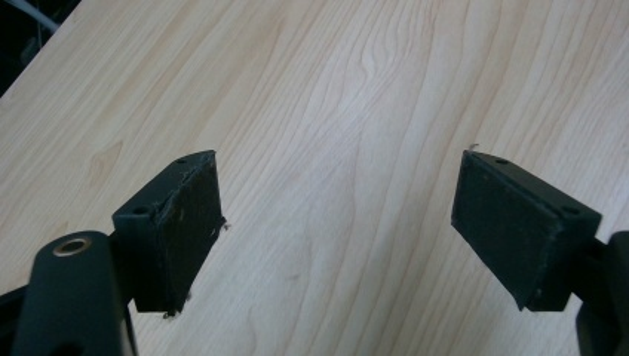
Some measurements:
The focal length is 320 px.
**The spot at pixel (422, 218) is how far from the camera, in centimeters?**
15.4 centimeters.

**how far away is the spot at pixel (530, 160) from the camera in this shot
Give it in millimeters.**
148 millimeters.

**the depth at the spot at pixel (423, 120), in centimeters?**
17.0 centimeters.

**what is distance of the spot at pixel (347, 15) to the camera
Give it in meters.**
0.211 meters.

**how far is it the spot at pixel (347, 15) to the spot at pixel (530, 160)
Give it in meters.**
0.141 meters.

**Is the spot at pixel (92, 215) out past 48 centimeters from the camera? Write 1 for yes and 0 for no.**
0

